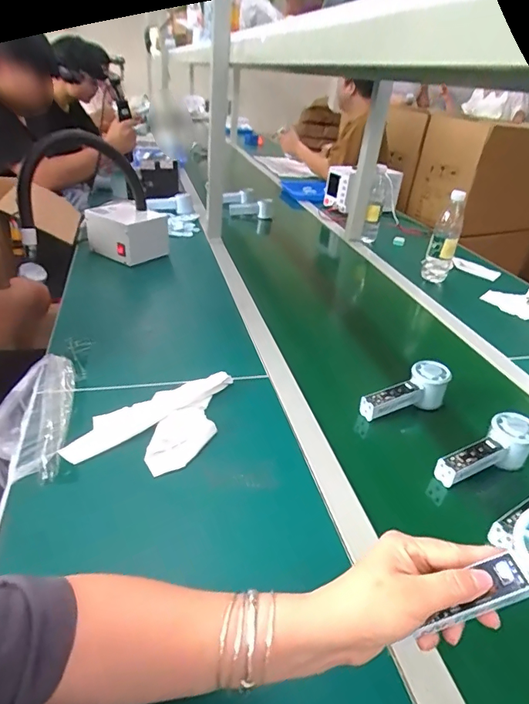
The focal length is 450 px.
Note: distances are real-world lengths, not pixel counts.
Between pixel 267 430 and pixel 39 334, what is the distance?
2.827 ft

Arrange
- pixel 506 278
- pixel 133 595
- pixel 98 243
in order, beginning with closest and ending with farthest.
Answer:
1. pixel 133 595
2. pixel 98 243
3. pixel 506 278

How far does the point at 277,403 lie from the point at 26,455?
334mm

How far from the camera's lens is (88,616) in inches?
12.34

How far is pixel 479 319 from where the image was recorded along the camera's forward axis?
3.600 ft

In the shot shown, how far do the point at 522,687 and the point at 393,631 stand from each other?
0.945 ft

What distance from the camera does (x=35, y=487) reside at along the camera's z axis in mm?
511

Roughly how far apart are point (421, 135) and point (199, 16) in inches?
52.26

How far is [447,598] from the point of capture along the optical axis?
30.0 centimetres

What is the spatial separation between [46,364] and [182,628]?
52.5 centimetres

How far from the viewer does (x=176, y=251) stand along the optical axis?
122.8 centimetres

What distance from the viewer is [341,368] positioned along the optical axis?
170.9 centimetres

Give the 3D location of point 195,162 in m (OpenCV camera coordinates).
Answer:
(-0.417, -1.148, 2.722)

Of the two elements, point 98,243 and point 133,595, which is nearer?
point 133,595

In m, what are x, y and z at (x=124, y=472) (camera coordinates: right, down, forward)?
(-0.170, 0.146, 0.546)

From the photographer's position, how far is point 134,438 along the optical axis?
58.9 cm

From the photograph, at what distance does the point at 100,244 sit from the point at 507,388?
1079 mm

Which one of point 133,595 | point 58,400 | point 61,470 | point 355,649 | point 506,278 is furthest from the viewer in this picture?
point 506,278

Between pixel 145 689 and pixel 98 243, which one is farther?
pixel 98 243

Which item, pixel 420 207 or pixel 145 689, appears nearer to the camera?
pixel 145 689

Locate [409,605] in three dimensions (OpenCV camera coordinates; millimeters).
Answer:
(94, 165, 293)

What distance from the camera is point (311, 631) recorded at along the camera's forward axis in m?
0.30

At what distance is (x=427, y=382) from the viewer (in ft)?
2.27
